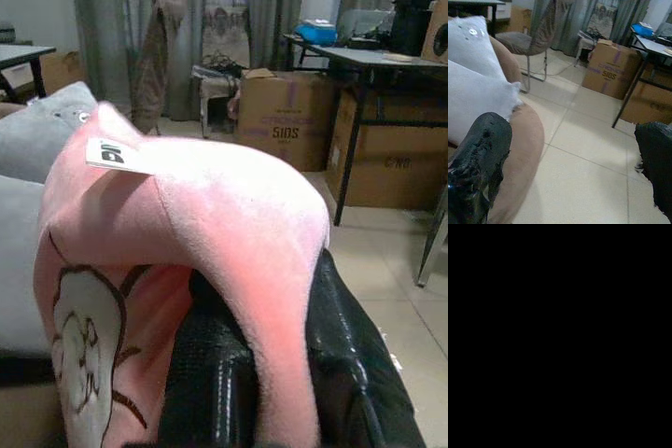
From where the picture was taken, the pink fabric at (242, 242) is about 2.6 in away.
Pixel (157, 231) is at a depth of 2.9 in.
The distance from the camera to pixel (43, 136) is 24.6 in.
